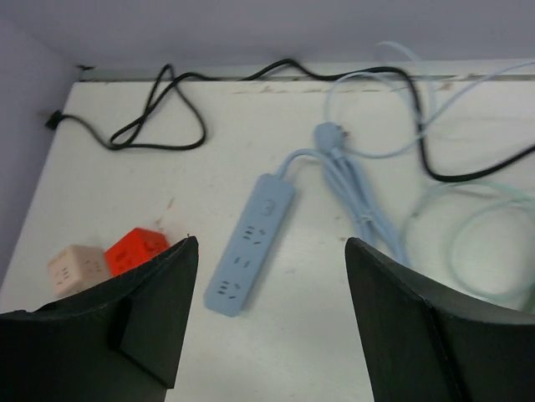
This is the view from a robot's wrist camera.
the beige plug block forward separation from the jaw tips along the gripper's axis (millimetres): 136
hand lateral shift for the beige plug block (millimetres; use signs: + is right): -264
